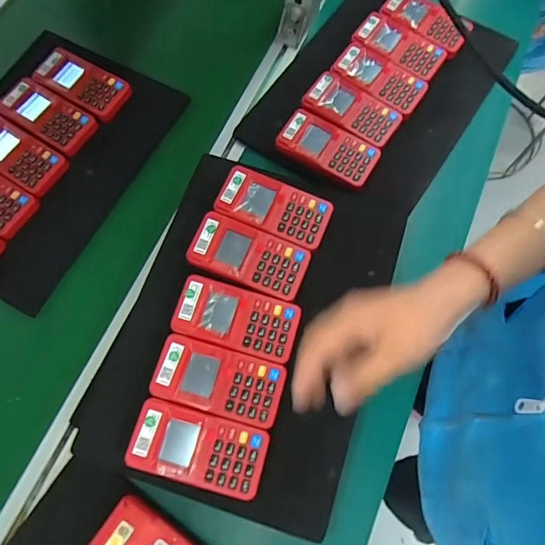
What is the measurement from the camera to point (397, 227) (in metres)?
0.494

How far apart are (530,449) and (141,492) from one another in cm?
34.8

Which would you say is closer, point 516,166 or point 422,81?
point 422,81

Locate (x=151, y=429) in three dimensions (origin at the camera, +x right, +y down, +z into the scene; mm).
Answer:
(-111, 144, 389)

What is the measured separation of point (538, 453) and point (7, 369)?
797 millimetres

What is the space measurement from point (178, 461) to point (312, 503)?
0.430 ft

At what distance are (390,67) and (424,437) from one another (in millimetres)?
467

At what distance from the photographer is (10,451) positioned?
0.716 metres

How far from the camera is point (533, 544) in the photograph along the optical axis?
0.894ft

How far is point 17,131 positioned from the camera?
53.5 centimetres

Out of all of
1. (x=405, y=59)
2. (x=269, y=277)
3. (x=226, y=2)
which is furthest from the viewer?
(x=226, y=2)

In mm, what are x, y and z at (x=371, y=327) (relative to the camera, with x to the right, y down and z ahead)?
(76, 42, 322)

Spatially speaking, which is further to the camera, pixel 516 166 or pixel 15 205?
pixel 516 166

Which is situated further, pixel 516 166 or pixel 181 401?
pixel 516 166

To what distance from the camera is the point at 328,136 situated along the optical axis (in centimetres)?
52.5

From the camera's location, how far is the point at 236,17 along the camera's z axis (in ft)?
2.604

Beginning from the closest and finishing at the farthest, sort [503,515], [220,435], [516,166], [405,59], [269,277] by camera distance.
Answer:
1. [503,515]
2. [220,435]
3. [269,277]
4. [405,59]
5. [516,166]

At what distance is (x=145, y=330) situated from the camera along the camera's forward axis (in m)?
0.444

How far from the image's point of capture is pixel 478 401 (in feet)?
1.310

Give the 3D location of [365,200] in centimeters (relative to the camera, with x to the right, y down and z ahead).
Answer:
(11.2, -8.6, 50.6)

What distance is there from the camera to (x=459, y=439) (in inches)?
16.58

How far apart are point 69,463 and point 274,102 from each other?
1.602 ft

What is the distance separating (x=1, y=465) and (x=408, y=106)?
2.738 feet
